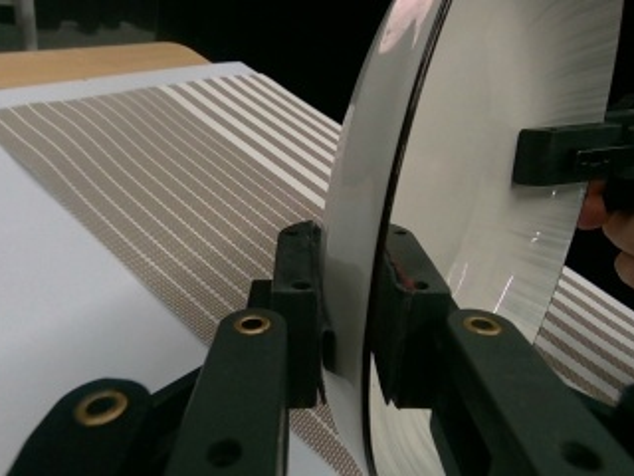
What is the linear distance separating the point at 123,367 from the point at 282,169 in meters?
0.21

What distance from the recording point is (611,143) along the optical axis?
184 mm

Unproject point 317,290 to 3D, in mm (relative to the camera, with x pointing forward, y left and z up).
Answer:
(82, 0, -10)

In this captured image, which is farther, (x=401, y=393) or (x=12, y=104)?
(x=12, y=104)

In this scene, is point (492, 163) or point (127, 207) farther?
point (127, 207)

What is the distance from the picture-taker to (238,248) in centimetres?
27.4

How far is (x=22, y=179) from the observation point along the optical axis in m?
0.26

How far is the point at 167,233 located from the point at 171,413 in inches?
8.34

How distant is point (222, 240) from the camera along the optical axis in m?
0.27

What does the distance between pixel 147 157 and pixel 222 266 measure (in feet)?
0.37

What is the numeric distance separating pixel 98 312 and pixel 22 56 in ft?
1.01

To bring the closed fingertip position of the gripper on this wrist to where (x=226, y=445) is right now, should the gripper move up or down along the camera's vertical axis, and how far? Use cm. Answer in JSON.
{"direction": "down", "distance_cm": 1.6}

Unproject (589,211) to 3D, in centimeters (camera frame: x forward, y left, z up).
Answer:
(22.4, -13.9, 1.4)

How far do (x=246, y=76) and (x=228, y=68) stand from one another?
0.02 m

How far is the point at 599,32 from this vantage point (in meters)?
0.17

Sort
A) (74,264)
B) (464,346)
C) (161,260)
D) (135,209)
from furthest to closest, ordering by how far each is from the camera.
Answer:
(135,209) → (161,260) → (74,264) → (464,346)

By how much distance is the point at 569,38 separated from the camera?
166 millimetres

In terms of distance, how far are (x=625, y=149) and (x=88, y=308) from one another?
0.25 metres

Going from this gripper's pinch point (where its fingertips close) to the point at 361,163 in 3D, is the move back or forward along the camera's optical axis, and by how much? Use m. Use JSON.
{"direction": "back", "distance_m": 0.040}

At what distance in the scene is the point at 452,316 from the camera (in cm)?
7.4

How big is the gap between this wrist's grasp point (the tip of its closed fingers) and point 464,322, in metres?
0.05

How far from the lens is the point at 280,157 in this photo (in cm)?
37.1

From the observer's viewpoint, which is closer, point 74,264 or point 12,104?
point 74,264

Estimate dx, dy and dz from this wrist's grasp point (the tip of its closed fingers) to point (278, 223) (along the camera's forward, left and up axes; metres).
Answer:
(0.192, 0.033, 0.018)

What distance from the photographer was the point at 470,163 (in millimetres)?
174

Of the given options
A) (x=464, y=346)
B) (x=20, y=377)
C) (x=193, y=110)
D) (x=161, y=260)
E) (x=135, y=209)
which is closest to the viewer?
(x=464, y=346)

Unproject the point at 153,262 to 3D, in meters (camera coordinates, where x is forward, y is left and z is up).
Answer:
(0.242, 0.094, -0.014)
